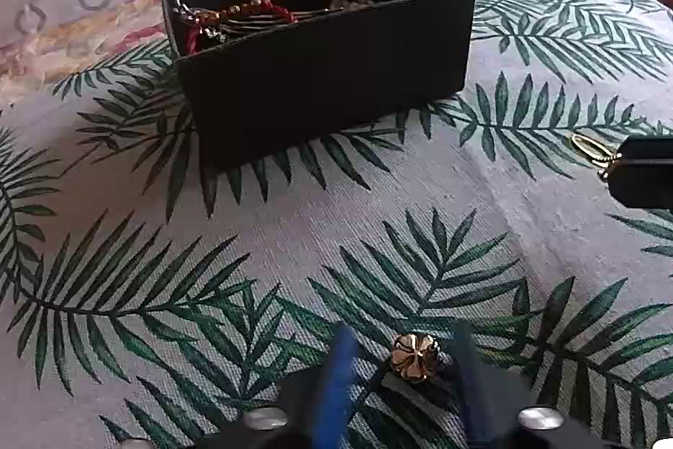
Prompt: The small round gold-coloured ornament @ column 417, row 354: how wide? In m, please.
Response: 0.014m

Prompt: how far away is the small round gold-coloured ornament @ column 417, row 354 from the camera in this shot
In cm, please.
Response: 12.5cm

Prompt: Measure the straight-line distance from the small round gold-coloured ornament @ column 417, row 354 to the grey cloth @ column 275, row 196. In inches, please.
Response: 3.4in

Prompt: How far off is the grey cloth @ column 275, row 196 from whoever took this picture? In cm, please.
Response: 16.9cm

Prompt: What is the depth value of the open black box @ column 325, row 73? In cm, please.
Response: 16.7cm

